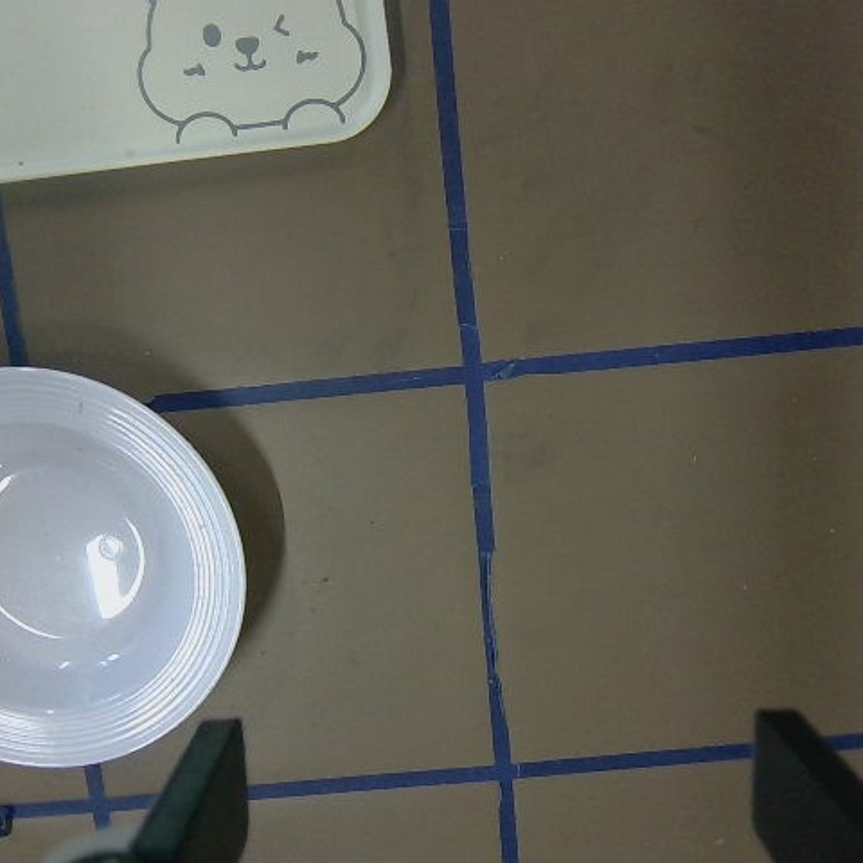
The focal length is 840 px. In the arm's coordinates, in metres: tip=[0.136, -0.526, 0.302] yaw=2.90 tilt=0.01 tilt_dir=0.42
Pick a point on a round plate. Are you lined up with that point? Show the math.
Round plate: pixel (51, 558)
Going straight down, the gripper lands at: (459, 470)
Gap right in the picture: about -0.232 m
Gap up in the picture: about -0.045 m
Picture right, in the arm's axes = (cos(yaw), sin(yaw)) = (cos(2.90), sin(2.90)) = (-0.971, 0.239)
Picture up, in the arm's axes = (-sin(yaw), cos(yaw)) = (-0.239, -0.971)
Move = gap right * picture right + gap up * picture up = -0.232 * (-0.971, 0.239) + (-0.045) * (-0.239, -0.971) = (0.236, -0.012) m
Goal = tip + move = (0.136, -0.526) + (0.236, -0.012) = (0.372, -0.538) m
Distance to move = sqrt(0.236^2 + (-0.012)^2) = 0.236 m
Lined up (within 0.02 m)? 0.236 >= 0.02, so no
